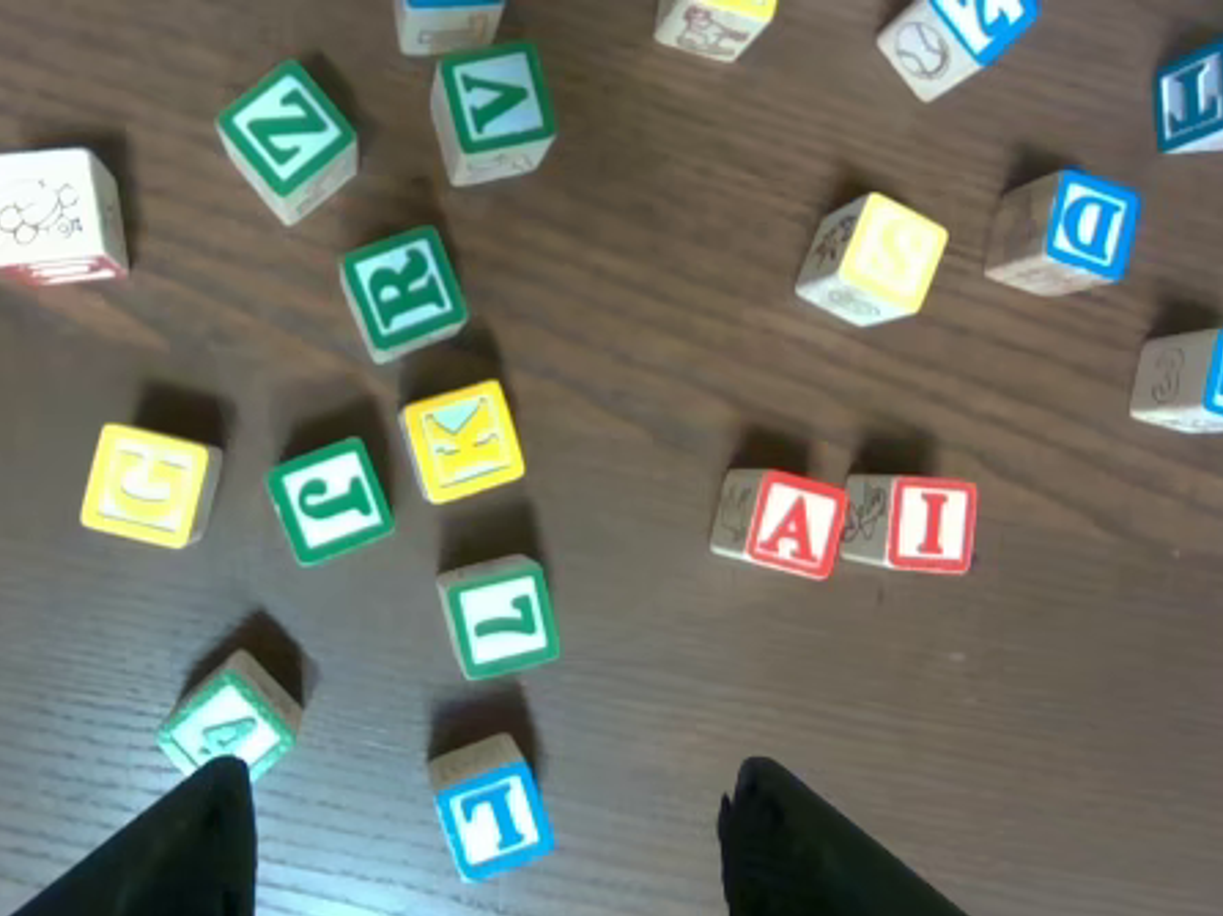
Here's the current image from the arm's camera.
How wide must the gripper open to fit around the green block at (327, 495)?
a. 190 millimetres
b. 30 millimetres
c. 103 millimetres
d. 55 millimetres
b.
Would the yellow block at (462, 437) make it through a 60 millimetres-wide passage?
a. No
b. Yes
b.
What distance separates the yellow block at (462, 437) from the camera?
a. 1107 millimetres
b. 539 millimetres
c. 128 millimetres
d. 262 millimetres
d.
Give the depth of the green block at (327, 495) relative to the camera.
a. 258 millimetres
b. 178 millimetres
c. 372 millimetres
a.
